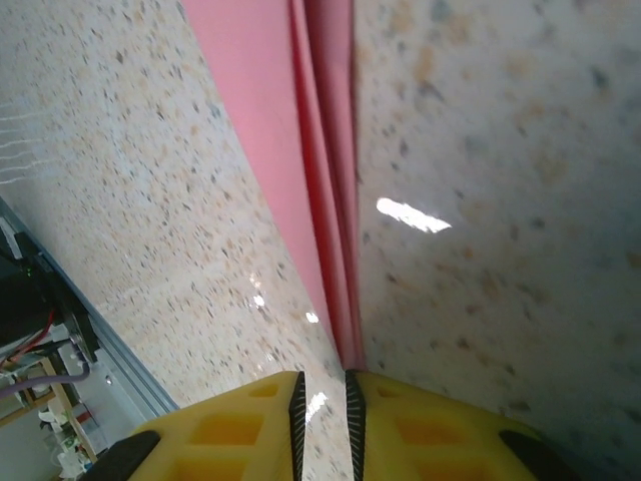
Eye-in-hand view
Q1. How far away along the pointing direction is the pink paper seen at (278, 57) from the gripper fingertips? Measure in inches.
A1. It's 0.4 inches.

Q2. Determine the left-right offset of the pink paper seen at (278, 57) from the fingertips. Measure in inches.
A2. Approximately 0.4 inches to the left.

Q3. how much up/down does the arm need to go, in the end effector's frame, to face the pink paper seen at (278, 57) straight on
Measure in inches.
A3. Approximately 2.8 inches up.

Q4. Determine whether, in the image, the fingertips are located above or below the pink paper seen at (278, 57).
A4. The fingertips appear below the pink paper seen at (278, 57) in the image.

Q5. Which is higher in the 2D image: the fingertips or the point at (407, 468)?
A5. In the 2D image, the fingertips appear higher than the point at (407, 468).

